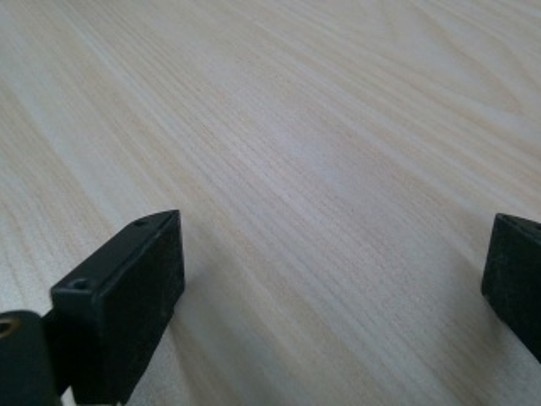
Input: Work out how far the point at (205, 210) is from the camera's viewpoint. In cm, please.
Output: about 11.5 centimeters
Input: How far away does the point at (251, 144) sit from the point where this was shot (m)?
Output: about 0.126 meters
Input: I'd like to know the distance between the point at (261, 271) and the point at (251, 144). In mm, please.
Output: about 45 millimeters
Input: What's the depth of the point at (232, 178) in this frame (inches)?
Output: about 4.7 inches
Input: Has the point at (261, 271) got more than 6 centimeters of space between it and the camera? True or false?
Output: true
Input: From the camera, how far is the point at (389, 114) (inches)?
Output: about 5.1 inches
